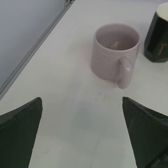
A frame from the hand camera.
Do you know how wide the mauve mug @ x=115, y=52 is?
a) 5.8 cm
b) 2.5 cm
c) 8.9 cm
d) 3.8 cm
c)

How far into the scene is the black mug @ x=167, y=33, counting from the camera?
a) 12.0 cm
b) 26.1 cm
b)

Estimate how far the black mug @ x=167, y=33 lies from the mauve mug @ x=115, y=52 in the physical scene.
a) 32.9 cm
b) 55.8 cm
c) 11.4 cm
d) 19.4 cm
c)

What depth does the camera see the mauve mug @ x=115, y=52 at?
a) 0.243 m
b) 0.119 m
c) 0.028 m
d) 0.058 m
a)

